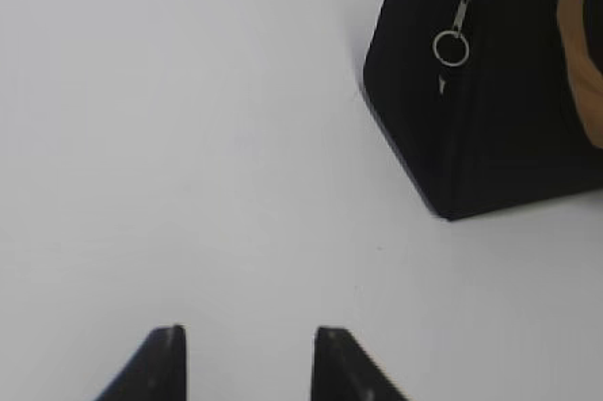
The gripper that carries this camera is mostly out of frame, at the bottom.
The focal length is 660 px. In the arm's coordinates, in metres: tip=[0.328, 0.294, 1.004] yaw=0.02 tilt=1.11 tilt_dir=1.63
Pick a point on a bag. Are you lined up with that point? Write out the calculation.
Bag: pixel (504, 99)
Going straight down, the gripper lands: below the image
Error right in the image ≈ 0.133 m
Error up in the image ≈ 0.234 m
Image right, in the arm's axes = (cos(yaw), sin(yaw)) = (cos(0.02), sin(0.02)) = (1.000, 0.020)
Image up, in the arm's axes = (-sin(yaw), cos(yaw)) = (-0.020, 1.000)
Move = error right × image right + error up × image up = 0.133 × (1.000, 0.020) + 0.234 × (-0.020, 1.000) = (0.128, 0.237) m
New position = tip + move = (0.328, 0.294) + (0.128, 0.237) = (0.456, 0.531) m
Distance to move = √(0.128² + 0.237²) = 0.269 m
Lined up (within 0.02 m)? 0.269 ≥ 0.02, so no
